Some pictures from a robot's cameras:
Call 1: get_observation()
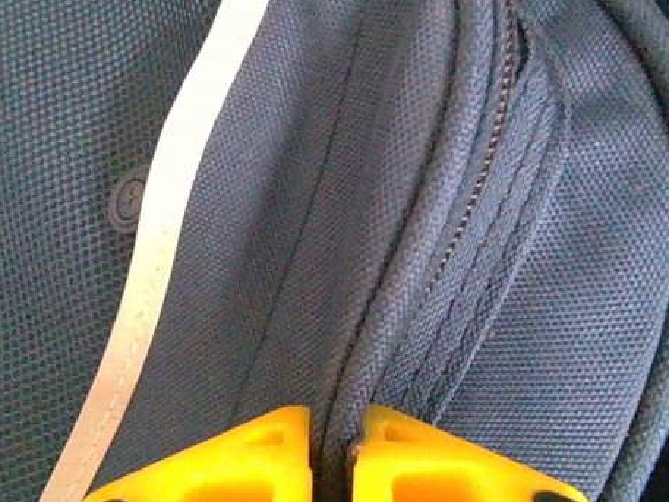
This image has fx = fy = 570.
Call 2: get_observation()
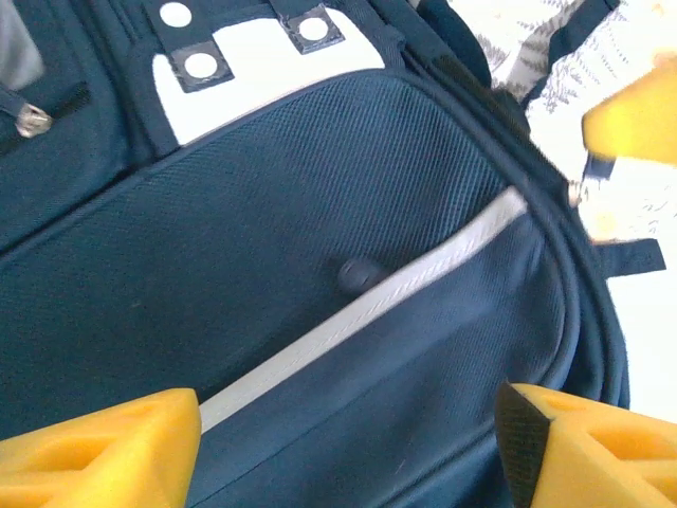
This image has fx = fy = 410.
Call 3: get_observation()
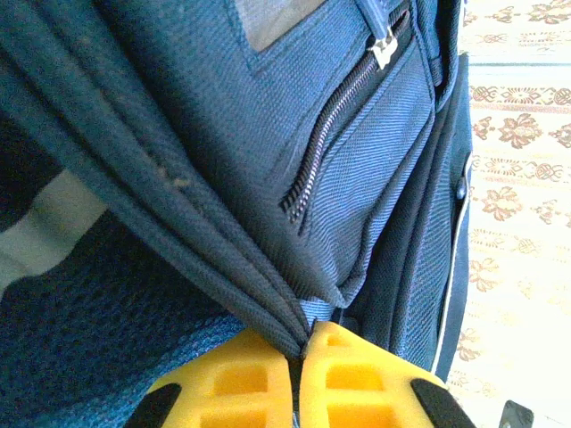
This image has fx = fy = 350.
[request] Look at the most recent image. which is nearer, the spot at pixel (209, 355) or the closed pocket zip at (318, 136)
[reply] spot at pixel (209, 355)
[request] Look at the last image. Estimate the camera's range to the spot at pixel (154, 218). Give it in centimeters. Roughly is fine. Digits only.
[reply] 7
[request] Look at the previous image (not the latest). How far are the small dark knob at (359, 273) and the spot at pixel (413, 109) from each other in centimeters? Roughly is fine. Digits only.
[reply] 8
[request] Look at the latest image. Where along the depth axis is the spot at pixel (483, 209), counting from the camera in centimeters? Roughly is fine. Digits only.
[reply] 67
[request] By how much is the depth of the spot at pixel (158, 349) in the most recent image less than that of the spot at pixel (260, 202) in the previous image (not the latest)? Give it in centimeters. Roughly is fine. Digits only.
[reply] 9
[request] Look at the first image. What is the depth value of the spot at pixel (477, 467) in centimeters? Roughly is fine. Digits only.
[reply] 7
